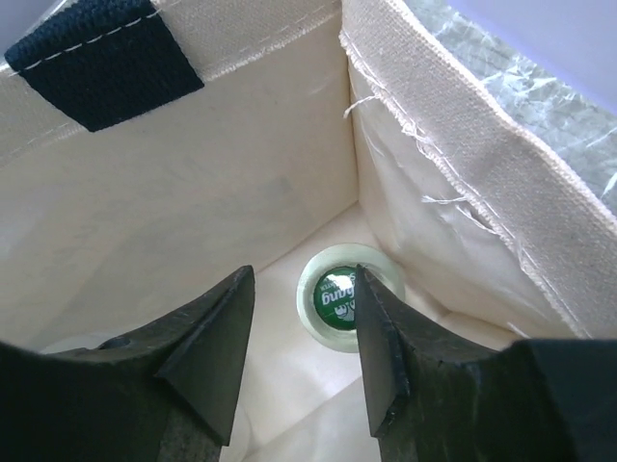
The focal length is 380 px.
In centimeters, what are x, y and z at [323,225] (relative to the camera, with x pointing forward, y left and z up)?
(32.4, -0.6, 0.3)

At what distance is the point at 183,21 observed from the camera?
92 millimetres

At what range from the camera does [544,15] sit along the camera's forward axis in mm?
306

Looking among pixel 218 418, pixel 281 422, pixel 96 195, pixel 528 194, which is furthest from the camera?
pixel 281 422

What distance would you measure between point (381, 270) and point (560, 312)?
128 mm

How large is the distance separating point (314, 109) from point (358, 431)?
254 millimetres

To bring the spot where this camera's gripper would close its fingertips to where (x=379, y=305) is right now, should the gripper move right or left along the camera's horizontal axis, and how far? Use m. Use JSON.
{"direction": "right", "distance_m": 0.022}

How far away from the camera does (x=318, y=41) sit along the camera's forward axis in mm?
113

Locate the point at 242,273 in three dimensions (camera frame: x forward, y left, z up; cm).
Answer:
(13.3, 2.6, -1.6)

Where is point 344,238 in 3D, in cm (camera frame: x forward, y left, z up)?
(32.8, -2.5, -0.8)

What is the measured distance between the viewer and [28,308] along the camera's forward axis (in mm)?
164

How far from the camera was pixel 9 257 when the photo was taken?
0.140 metres

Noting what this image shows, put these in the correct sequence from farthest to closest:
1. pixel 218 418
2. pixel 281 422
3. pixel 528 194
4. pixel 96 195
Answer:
pixel 281 422, pixel 96 195, pixel 218 418, pixel 528 194

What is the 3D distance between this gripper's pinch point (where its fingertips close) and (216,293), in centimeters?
4.4

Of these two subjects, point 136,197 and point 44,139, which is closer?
point 44,139

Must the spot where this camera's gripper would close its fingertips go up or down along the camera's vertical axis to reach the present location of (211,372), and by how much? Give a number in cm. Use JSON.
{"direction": "down", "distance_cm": 1.7}

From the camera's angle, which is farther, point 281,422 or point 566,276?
point 281,422

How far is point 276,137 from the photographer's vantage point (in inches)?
6.09

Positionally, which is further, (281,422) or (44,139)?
(281,422)

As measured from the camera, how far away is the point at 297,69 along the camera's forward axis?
121 millimetres

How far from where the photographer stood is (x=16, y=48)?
8.8 cm

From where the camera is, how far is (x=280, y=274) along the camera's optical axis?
333 millimetres

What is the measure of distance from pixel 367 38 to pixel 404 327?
2.82 inches

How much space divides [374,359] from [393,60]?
2.88 inches

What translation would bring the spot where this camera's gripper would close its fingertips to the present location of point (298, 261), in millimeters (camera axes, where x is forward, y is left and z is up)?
(183, 10, -10)

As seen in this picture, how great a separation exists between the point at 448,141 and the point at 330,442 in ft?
0.919
